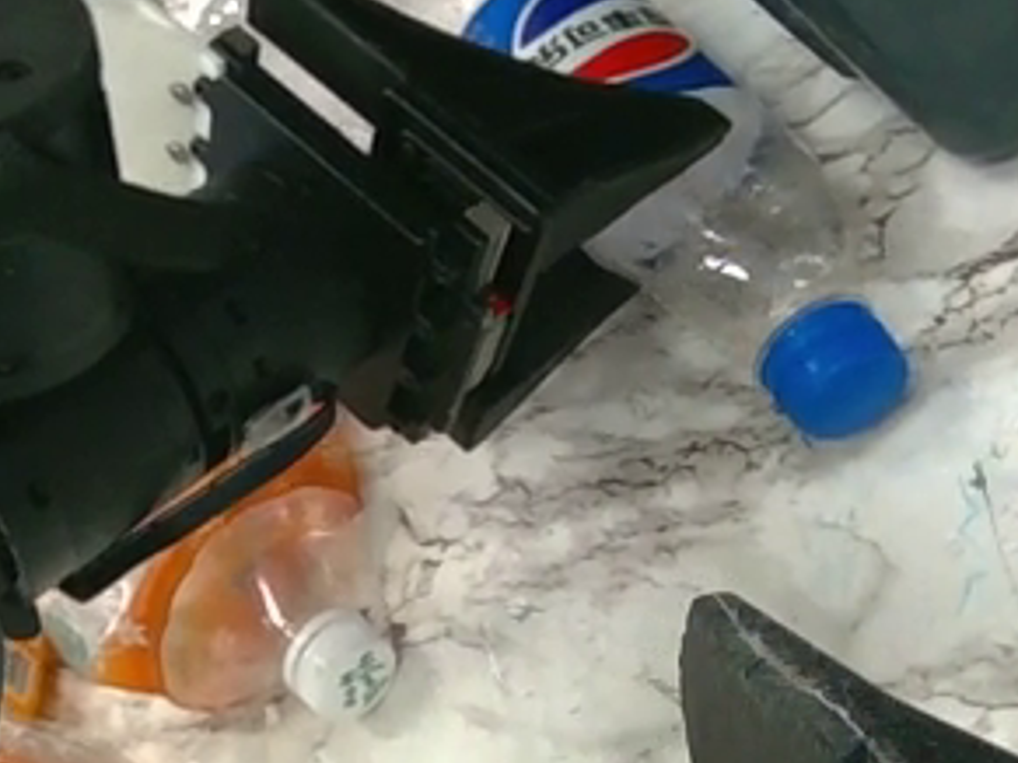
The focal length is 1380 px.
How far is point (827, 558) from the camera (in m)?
0.34
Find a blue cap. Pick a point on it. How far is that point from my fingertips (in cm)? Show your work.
Where the fingertips would meet: pixel (334, 631), depth ≈ 14.9 cm
Blue cap: pixel (834, 369), depth ≈ 31.1 cm
Ahead = object depth - fingertip depth = 31.1 - 14.9 = 16.2 cm
Right of the fingertips ≈ 10.7 cm
Down from the fingertips ≈ -3.8 cm
Distance = sqrt(ahead^2 + right^2 + down^2) = sqrt(16.2^2 + 10.7^2 + (-3.8)^2) = 19.8 cm
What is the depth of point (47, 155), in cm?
22.0
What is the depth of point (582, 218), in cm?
31.0
